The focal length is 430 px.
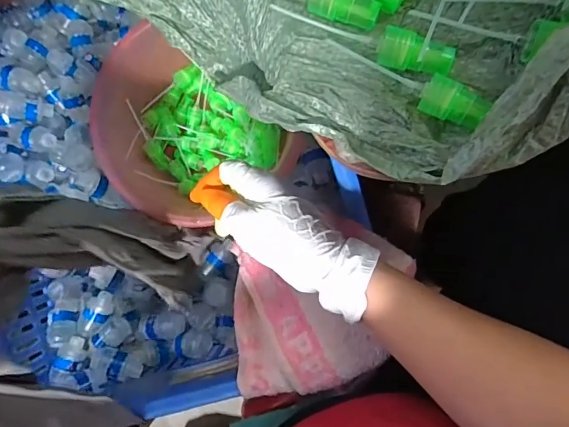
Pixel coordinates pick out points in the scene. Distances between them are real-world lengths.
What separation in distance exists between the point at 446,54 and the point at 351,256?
0.491 ft

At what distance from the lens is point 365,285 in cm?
29.3

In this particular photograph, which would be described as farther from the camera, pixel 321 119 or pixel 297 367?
pixel 297 367

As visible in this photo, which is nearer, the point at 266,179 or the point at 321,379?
the point at 266,179

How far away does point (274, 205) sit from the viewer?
1.026 ft

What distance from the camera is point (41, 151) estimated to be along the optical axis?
0.55 m

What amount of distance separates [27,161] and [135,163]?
0.496ft

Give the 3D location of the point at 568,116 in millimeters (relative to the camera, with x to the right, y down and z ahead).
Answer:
(109, -37, 161)

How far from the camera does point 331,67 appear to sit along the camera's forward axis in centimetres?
22.1

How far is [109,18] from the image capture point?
58.7cm

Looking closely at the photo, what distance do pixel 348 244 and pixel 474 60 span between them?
0.494 ft

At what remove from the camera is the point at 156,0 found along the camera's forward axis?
0.31 m

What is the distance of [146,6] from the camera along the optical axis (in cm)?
30.7

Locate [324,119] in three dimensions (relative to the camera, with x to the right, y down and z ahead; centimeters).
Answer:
(2.1, -4.8, 21.8)

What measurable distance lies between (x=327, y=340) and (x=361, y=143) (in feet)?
0.73

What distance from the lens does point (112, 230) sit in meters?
0.39

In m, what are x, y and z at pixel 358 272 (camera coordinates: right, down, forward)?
(0.051, 0.041, 0.296)

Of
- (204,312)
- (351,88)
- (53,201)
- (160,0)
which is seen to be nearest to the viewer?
(351,88)

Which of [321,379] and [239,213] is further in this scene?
[321,379]

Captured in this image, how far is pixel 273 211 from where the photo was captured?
31.1 cm

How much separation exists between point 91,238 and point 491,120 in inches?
12.71

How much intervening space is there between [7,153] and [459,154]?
1.771ft

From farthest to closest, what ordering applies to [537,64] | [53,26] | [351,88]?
1. [53,26]
2. [351,88]
3. [537,64]
